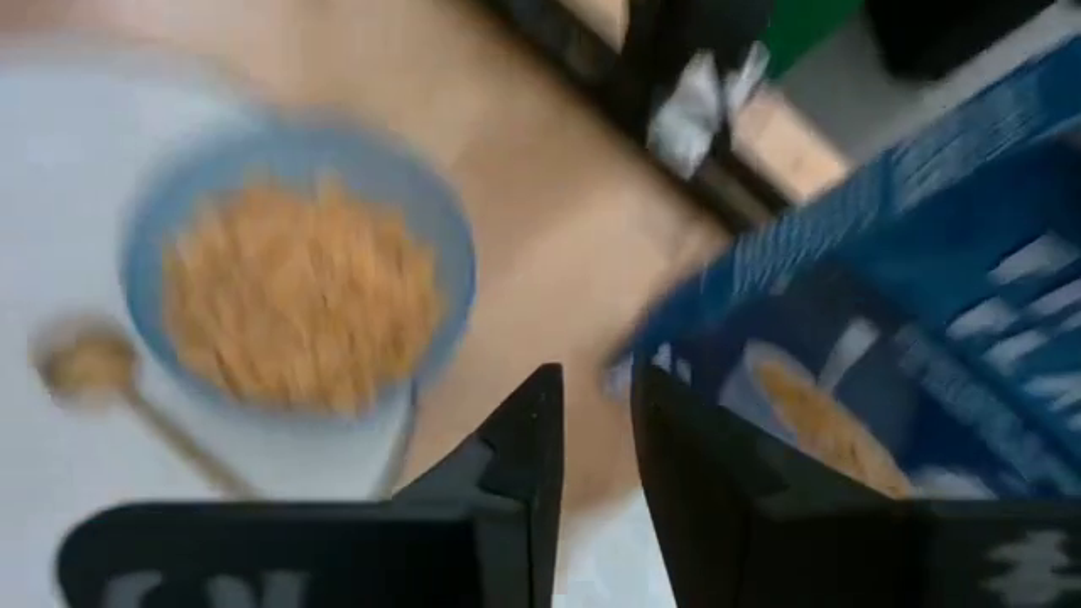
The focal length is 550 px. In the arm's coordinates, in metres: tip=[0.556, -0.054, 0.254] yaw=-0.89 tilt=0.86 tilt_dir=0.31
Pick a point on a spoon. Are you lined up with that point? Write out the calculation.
Spoon: at (88, 365)
Going straight down, the gripper lands at: (392, 492)
Offset right in the image ≈ -0.162 m
Offset up in the image ≈ 0.056 m
Image right, in the arm's axes = (cos(yaw), sin(yaw)) = (cos(-0.89), sin(-0.89)) = (0.629, -0.777)
Image up, in the arm's axes = (-sin(yaw), cos(yaw)) = (0.777, 0.629)
Move = offset right · image right + offset up · image up = -0.162 · (0.629, -0.777) + 0.056 · (0.777, 0.629) = (-0.058, 0.161) m
New position = tip + move = (0.556, -0.054) + (-0.058, 0.161) = (0.498, 0.107) m
Distance to move = √((-0.058)² + 0.161²) = 0.171 m
Lined up (within 0.02 m)? 0.171 ≥ 0.02, so no
